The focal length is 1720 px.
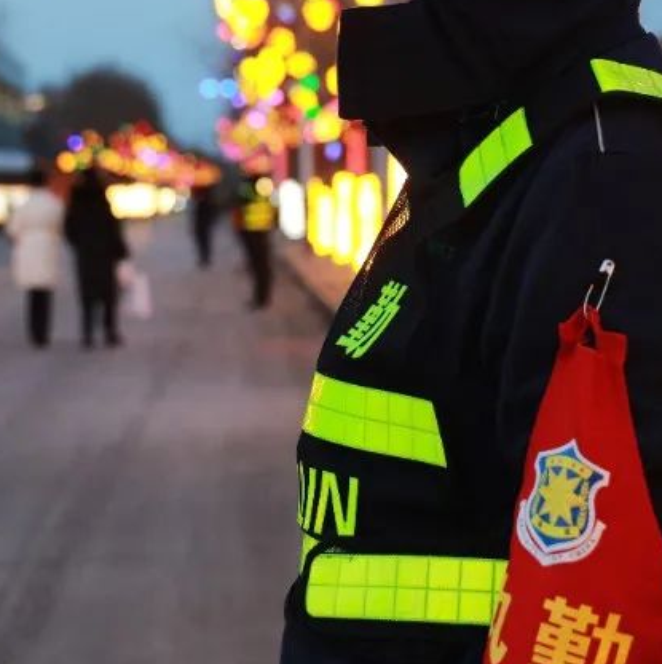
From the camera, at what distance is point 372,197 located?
27.5m

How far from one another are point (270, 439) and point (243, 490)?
70.5 inches

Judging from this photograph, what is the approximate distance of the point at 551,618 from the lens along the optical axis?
148 centimetres

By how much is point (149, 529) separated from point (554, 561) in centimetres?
696

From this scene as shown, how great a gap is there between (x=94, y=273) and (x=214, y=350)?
58.8 inches

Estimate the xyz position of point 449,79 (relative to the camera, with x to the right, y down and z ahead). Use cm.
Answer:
(12, -25, 169)

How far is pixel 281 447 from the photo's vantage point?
10822 millimetres

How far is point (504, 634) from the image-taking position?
152cm

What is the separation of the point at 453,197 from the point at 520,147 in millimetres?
100

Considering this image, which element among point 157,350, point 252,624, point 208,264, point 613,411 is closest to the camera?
point 613,411

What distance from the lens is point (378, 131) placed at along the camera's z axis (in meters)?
1.83

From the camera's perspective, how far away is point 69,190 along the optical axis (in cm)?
1857

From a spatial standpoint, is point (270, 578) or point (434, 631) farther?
point (270, 578)

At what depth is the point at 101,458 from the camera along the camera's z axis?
410 inches

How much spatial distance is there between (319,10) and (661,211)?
20998 millimetres

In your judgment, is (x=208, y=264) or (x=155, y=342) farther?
(x=208, y=264)

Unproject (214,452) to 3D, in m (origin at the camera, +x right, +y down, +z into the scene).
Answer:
(-0.71, 0.74, 10.67)

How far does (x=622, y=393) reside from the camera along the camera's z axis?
1451 mm

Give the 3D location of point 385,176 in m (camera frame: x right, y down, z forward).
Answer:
(0.74, -2.13, 23.60)

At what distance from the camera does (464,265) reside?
1.63m

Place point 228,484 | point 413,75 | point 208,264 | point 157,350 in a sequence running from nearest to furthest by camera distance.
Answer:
1. point 413,75
2. point 228,484
3. point 157,350
4. point 208,264

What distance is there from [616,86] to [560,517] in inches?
15.8
